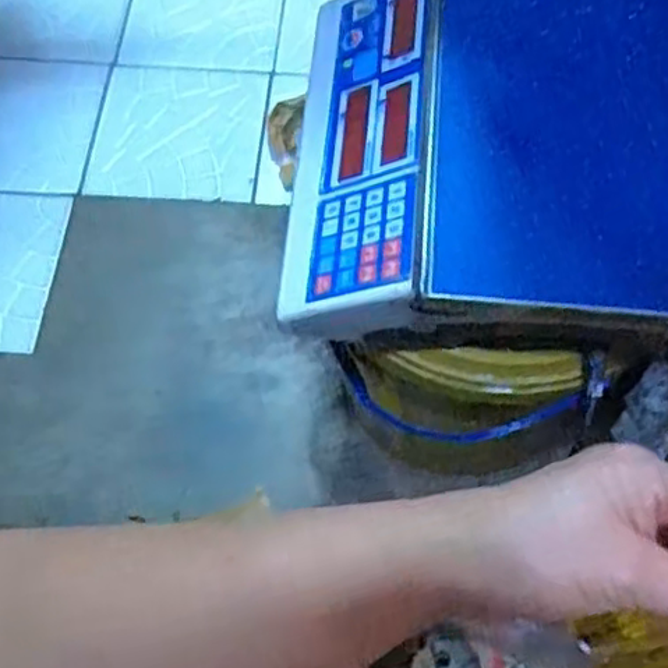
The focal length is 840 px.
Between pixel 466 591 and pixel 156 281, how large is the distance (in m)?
0.719

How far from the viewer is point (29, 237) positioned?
97.1cm

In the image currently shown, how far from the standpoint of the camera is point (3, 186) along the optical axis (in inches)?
39.82

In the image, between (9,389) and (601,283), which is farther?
(9,389)

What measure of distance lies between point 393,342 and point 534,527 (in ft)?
0.888

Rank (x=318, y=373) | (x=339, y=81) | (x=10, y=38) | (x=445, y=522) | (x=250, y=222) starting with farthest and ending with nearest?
(x=10, y=38)
(x=250, y=222)
(x=318, y=373)
(x=339, y=81)
(x=445, y=522)

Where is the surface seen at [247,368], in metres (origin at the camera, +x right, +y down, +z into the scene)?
(-0.091, 0.036, 0.895)

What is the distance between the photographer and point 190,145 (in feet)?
3.293

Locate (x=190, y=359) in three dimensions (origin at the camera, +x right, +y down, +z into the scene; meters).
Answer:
(-0.152, 0.026, 0.906)

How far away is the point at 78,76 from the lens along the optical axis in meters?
1.087

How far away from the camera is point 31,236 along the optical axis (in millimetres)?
972

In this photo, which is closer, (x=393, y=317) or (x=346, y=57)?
(x=393, y=317)

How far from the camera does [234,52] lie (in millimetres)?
1052

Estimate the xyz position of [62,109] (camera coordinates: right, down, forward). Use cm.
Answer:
(-34.3, -28.4, 108.0)

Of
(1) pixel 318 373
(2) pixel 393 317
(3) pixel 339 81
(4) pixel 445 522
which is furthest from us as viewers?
(1) pixel 318 373

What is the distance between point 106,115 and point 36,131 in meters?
0.097

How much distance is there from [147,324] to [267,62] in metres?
0.363

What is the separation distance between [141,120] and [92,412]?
35.5cm

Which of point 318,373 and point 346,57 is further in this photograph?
point 318,373

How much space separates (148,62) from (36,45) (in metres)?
0.156

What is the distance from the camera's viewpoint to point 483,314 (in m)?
0.493

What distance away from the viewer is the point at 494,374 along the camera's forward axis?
554mm

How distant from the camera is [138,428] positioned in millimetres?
903
